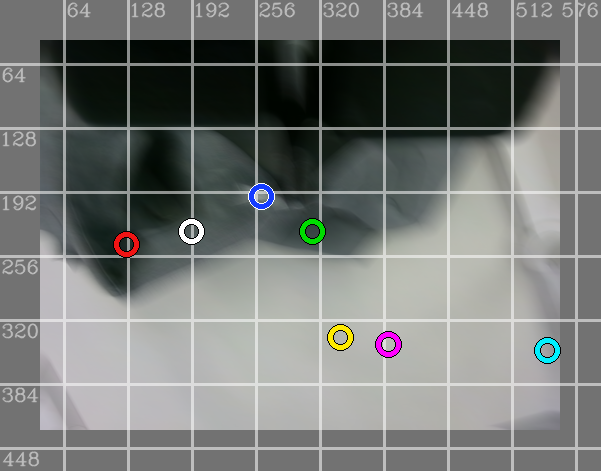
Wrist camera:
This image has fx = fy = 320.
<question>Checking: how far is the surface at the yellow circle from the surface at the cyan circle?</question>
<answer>~24.5 cm</answer>
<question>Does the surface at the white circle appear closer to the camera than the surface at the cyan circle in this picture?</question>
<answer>yep</answer>
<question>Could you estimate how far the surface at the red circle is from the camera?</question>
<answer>About 16.3 cm.</answer>
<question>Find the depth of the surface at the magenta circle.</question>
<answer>The camera is 37.5 cm from the surface at the magenta circle.</answer>
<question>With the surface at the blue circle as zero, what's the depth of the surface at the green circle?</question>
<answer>Approximately 18.0 cm.</answer>
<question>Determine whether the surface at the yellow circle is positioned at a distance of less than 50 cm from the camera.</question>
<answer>yep</answer>
